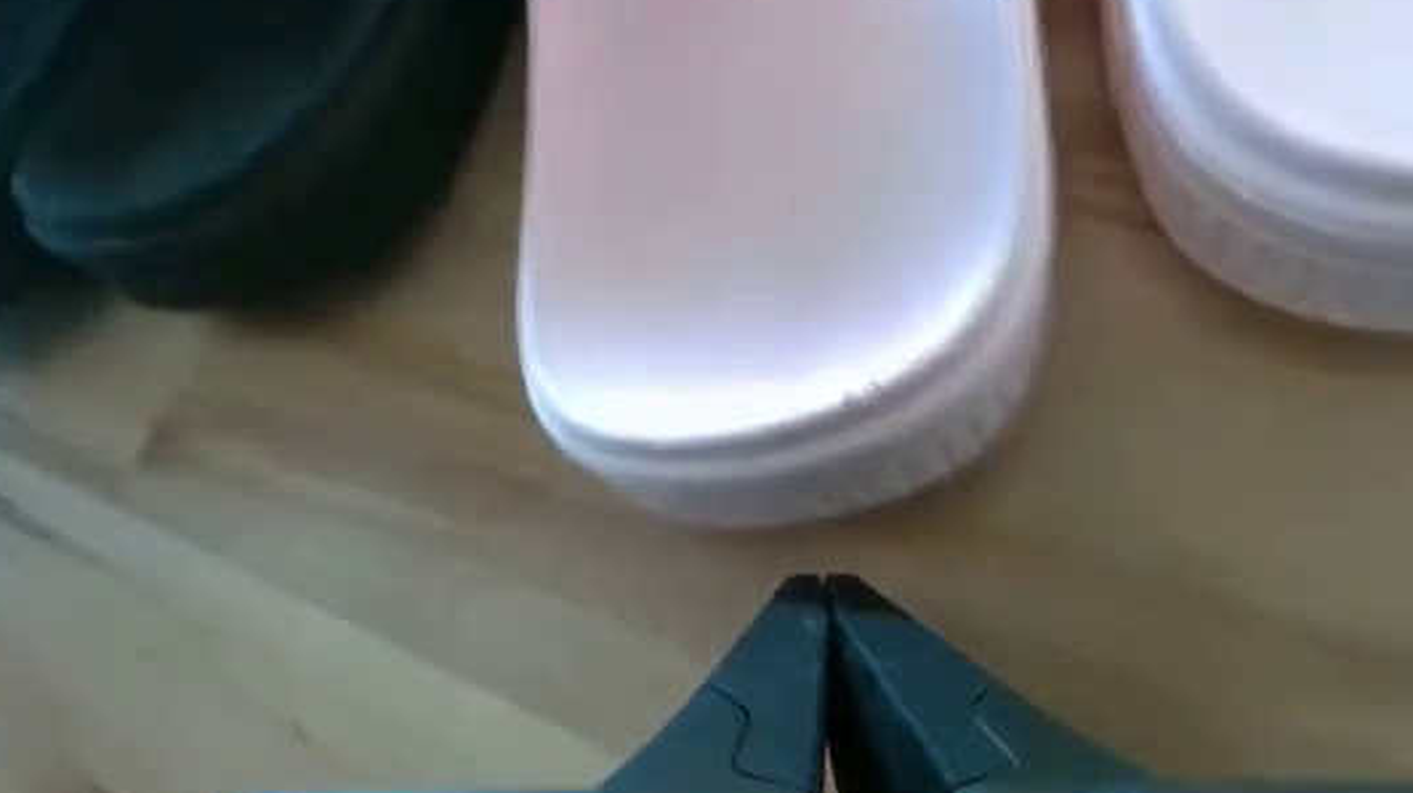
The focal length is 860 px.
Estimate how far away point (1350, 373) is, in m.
0.111
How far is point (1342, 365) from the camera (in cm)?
11.1
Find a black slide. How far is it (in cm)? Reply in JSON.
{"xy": [243, 153], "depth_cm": 15.3}
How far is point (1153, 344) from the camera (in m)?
0.120
